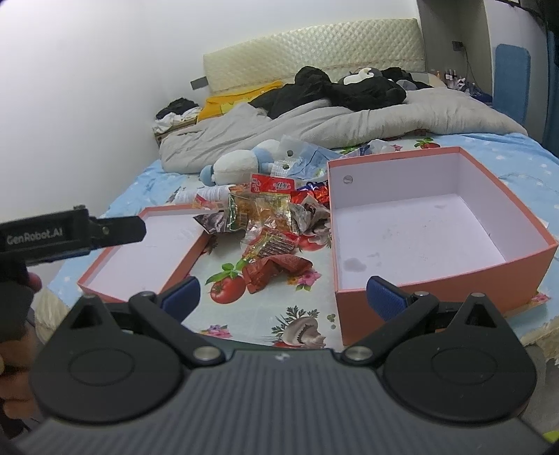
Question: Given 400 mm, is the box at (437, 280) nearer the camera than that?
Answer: yes

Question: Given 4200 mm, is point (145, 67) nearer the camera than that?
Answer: yes

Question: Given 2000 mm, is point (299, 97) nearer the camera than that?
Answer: yes

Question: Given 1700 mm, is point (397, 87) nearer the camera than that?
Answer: yes

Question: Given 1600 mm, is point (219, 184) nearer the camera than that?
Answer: yes

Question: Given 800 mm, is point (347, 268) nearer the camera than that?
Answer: yes

